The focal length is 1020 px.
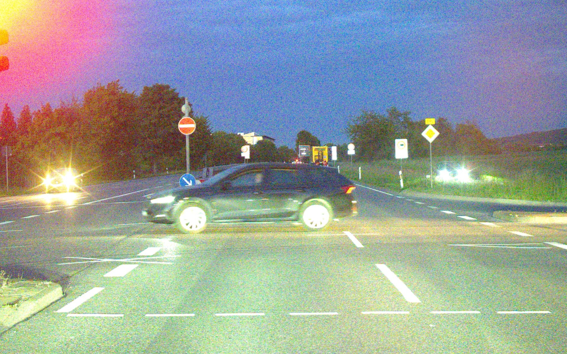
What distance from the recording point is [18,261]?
1575cm

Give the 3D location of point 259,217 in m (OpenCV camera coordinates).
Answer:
(-0.51, 0.84, 21.48)

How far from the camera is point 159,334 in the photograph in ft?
29.5

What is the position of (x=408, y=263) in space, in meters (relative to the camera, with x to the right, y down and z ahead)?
(1.85, 1.28, 15.05)

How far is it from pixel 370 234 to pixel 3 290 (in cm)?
1125

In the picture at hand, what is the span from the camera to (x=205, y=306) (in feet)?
34.8

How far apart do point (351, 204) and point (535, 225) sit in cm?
532

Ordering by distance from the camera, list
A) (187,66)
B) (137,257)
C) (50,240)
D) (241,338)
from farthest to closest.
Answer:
(187,66)
(50,240)
(137,257)
(241,338)

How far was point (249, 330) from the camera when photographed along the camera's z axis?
9.14m

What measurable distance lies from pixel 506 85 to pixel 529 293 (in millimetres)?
34356

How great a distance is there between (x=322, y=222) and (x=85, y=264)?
7.91 metres

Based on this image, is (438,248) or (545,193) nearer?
(438,248)

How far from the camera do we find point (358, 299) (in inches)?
442

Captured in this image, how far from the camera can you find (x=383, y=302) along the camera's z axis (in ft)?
35.6

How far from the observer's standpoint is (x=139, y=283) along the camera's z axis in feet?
41.7

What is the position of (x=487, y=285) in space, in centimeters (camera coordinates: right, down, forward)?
(250, 132, 1246)

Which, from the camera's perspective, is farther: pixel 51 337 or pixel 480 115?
pixel 480 115

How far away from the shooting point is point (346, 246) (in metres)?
18.0

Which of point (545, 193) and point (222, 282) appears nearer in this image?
point (222, 282)

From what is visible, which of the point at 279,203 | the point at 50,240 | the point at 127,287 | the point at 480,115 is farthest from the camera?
the point at 480,115

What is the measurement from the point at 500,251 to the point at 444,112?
2912 centimetres

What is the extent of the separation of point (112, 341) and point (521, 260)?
902 centimetres

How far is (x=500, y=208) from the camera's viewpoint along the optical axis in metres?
32.5
